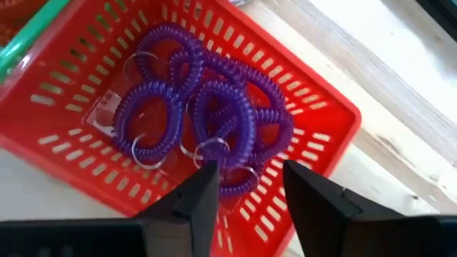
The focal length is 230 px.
Q1. Looking at a transparency of this image from its reverse side, is the red basket at (325, 101) to the left or right?
A1. left

Q2. Is a right pan the correct fix for the red basket at (325, 101) being off-centre?
A2. yes

